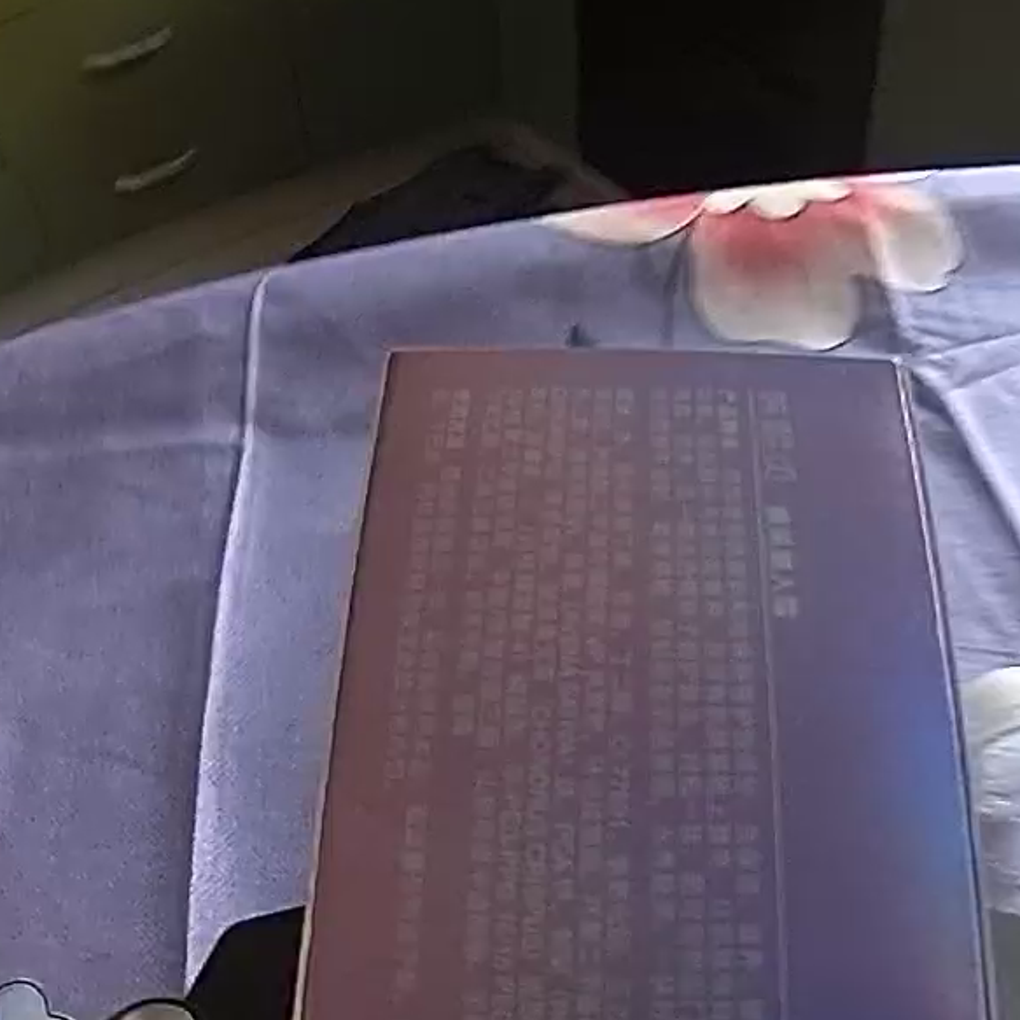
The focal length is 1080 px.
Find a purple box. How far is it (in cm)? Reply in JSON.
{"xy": [641, 903], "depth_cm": 7.7}
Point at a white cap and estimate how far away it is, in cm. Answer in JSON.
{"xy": [1010, 698], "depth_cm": 24.3}
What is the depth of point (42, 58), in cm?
128.7
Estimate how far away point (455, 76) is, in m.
1.740
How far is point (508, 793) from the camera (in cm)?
8.1
